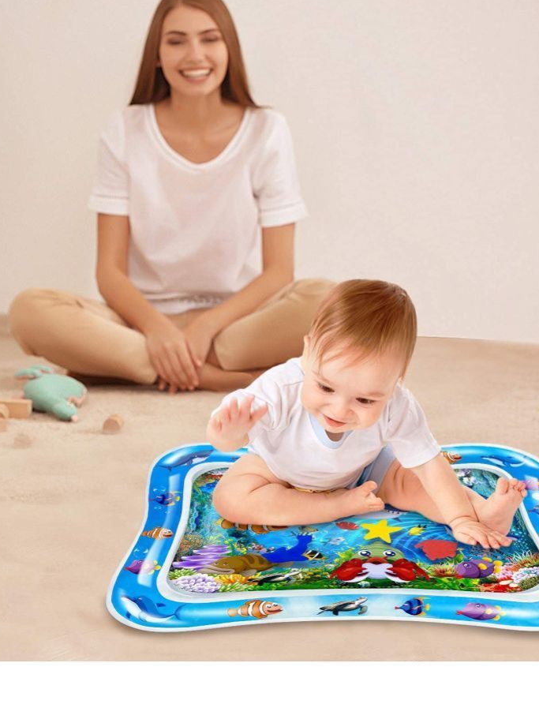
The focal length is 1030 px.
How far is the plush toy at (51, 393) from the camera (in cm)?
196.4
